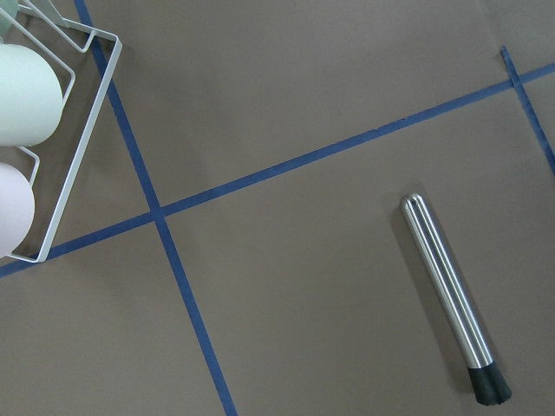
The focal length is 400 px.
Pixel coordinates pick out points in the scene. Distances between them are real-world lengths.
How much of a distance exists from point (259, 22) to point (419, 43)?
17.1cm

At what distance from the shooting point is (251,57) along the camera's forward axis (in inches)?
16.28

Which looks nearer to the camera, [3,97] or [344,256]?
[3,97]

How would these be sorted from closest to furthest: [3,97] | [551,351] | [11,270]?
[3,97] < [11,270] < [551,351]

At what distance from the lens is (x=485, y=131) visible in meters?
0.425

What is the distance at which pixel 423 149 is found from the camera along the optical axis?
0.418 m

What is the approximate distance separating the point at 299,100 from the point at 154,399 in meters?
0.322

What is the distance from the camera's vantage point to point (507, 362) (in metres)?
0.403

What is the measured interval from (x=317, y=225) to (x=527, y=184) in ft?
0.747

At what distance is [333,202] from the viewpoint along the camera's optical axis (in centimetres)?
40.6

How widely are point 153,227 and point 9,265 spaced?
137 millimetres

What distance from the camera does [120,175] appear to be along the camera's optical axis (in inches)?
15.43

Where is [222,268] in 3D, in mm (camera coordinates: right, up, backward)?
(-54, -56, -391)

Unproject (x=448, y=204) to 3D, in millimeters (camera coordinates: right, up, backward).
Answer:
(175, 6, -414)

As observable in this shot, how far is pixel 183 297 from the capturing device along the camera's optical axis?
1.264ft

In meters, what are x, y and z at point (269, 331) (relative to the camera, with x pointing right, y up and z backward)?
(-0.008, -0.117, -0.388)

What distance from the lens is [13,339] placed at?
1.213 feet

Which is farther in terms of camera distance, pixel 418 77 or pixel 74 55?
pixel 418 77

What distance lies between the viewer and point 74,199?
38.6 centimetres

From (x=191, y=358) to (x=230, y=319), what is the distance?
0.166 ft

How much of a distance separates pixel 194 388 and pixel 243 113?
27.0cm

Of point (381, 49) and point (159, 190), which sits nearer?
point (159, 190)

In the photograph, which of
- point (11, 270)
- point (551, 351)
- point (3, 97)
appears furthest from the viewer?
point (551, 351)
